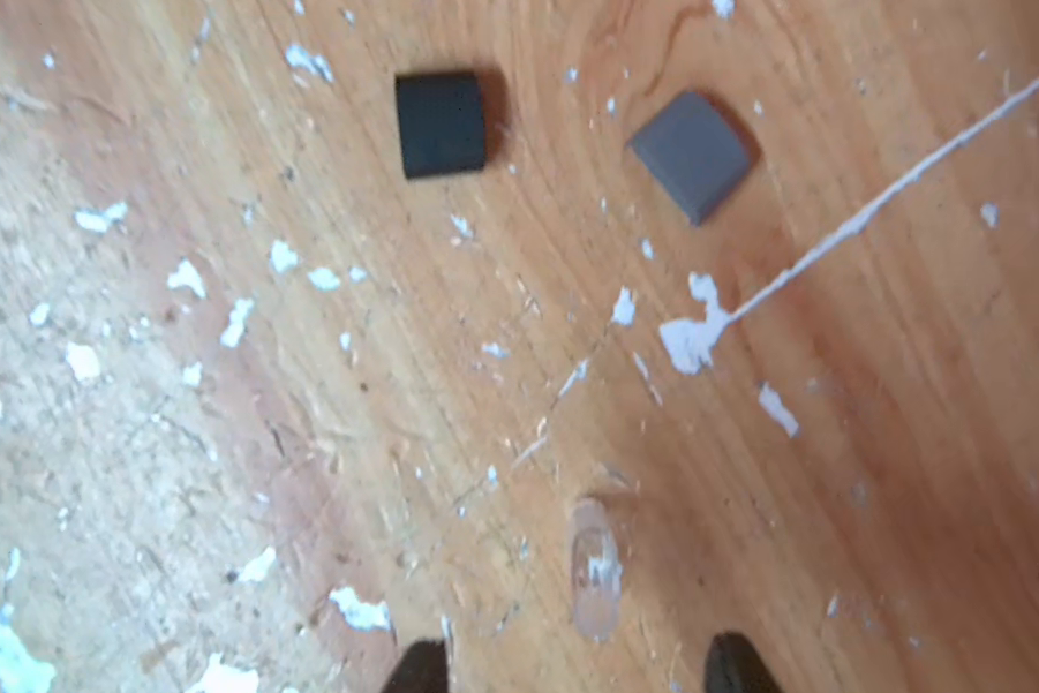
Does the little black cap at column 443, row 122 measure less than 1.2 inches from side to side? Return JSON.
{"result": true}
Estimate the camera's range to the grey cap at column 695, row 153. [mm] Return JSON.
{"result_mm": 139}
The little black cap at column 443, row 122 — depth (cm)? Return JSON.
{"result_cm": 13.4}
